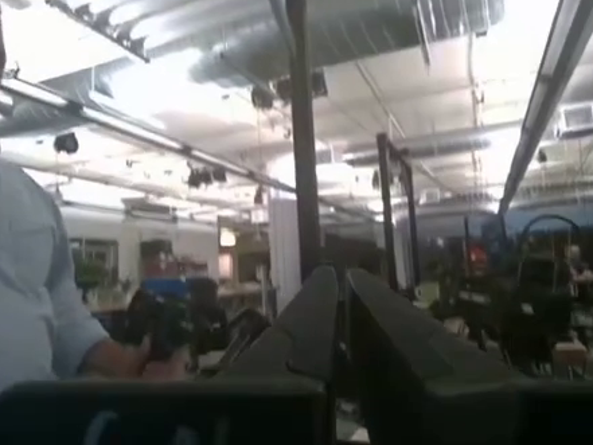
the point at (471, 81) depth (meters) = 3.23
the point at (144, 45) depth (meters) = 2.46
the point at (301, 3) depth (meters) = 0.91
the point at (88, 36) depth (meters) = 2.18
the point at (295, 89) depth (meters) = 0.95
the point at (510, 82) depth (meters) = 3.27
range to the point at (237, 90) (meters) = 3.05
